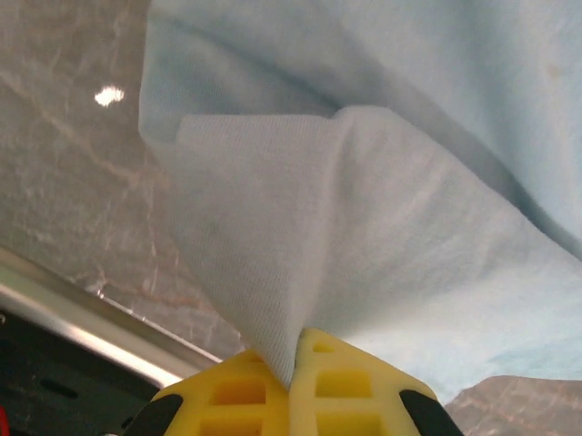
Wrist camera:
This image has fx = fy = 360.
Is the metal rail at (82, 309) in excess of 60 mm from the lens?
Yes

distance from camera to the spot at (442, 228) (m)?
0.12 m

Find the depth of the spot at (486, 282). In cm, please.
13 cm

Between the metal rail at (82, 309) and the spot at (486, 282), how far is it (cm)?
16 cm

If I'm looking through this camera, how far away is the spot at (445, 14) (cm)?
10 cm

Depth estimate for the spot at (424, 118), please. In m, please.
0.11 m

